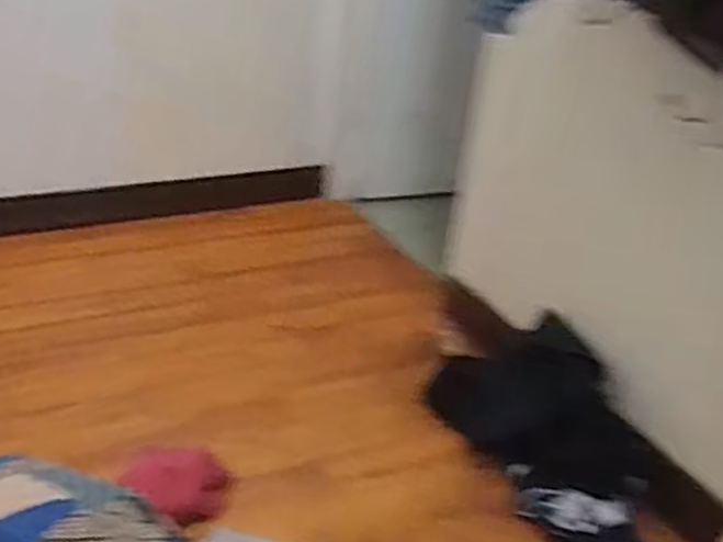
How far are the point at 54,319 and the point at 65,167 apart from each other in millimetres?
429

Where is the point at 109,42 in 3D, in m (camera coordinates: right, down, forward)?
(-0.536, -0.485, 1.600)

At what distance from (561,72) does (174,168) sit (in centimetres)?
96.2

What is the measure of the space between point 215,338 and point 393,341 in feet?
1.141

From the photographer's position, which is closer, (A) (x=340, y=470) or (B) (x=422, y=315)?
(A) (x=340, y=470)

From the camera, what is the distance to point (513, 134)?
1.344 metres

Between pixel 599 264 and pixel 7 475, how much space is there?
90.5 centimetres

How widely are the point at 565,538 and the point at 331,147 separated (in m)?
1.192

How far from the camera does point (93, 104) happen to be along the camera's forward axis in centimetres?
164.6

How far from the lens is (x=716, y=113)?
0.923 metres

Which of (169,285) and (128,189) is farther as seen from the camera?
(128,189)

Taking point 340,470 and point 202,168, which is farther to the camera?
point 202,168

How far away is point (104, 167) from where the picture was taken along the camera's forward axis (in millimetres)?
1730

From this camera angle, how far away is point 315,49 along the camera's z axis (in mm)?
1896

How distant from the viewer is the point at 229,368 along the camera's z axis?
1.393 m

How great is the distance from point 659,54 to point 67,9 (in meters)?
1.165

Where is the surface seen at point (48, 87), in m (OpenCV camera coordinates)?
(-0.660, -0.388, 1.581)

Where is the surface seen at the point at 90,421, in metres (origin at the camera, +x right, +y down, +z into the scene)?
(-0.444, 0.247, 1.228)

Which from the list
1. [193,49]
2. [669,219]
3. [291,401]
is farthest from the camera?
[193,49]

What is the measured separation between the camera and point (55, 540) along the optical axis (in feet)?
2.821

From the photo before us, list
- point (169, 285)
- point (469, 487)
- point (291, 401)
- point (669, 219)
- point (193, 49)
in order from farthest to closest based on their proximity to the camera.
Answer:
1. point (193, 49)
2. point (169, 285)
3. point (291, 401)
4. point (469, 487)
5. point (669, 219)

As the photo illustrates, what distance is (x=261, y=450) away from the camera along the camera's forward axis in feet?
4.077

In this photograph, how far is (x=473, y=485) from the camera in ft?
4.026
